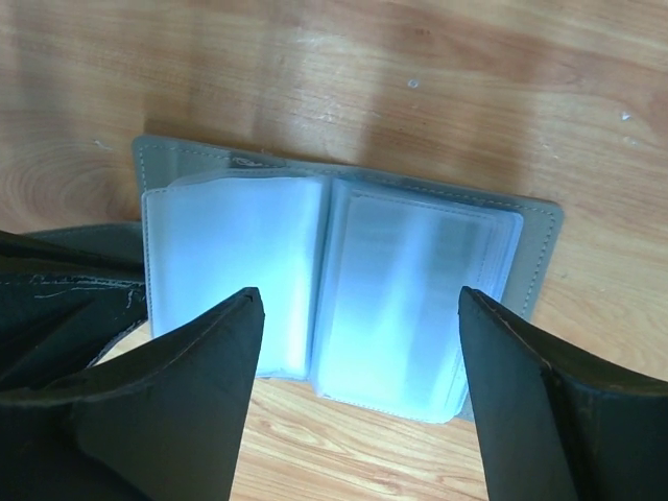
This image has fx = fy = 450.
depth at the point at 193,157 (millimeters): 172
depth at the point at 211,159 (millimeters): 172
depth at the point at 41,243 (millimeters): 164
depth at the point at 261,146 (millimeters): 170
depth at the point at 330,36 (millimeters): 148
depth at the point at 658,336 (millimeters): 164
